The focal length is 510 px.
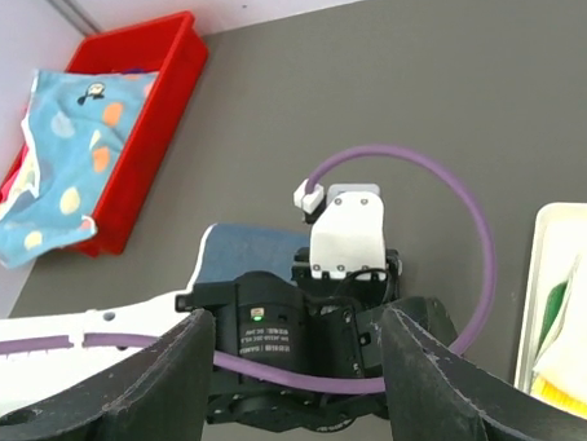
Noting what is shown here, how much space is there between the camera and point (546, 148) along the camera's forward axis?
52.3 cm

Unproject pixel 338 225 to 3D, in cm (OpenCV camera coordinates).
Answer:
(3.4, 0.4, 38.0)

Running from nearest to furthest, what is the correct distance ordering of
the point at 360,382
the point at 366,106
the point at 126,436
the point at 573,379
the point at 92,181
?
the point at 126,436
the point at 360,382
the point at 573,379
the point at 366,106
the point at 92,181

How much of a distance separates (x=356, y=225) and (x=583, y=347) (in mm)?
189

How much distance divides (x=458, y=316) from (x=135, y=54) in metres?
0.79

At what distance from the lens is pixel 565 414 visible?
0.242 ft

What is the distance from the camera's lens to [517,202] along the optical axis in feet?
1.67

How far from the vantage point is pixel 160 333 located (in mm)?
274

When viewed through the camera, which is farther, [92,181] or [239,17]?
[239,17]

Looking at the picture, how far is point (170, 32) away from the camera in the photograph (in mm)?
905

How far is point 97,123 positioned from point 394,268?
2.078 feet

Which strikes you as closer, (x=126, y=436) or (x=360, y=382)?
(x=126, y=436)

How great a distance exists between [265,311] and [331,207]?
130 mm

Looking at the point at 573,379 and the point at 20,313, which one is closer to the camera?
the point at 573,379

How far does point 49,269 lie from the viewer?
0.83 metres

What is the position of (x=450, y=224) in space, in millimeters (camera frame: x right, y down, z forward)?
(167, 4, 533)

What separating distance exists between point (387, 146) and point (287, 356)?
1.296 ft

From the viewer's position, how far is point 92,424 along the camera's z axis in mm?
67

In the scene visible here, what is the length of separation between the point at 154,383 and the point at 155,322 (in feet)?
0.65

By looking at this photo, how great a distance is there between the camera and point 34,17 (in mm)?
940

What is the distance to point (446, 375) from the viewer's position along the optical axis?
0.09 m

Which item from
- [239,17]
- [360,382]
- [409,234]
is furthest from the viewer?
[239,17]

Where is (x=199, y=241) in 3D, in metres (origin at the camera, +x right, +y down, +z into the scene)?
(-0.128, 0.029, 0.699)
